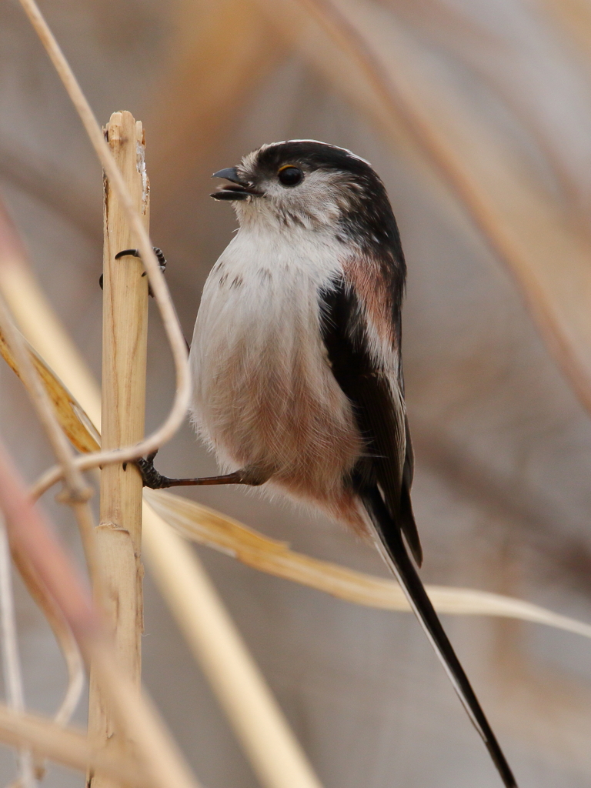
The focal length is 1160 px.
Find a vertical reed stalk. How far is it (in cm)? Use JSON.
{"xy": [121, 424], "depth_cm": 22.0}
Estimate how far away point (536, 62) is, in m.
0.303
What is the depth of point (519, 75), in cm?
30.3
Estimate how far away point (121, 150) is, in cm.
22.9
